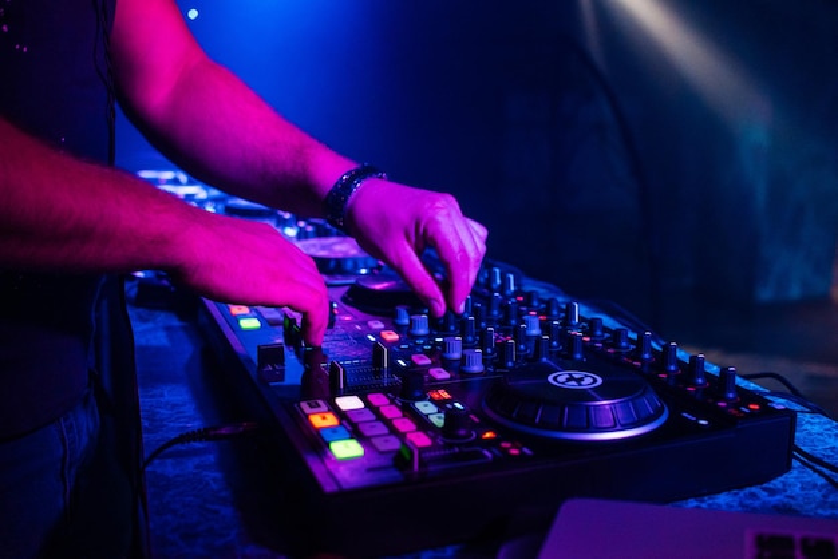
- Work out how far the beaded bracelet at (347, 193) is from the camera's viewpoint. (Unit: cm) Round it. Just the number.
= 111
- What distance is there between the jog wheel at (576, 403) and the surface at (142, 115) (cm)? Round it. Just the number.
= 61
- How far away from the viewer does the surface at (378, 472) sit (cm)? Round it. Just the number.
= 76
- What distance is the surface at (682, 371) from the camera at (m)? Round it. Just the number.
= 0.93
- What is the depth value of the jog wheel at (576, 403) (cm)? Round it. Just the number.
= 81
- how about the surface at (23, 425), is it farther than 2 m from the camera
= nope
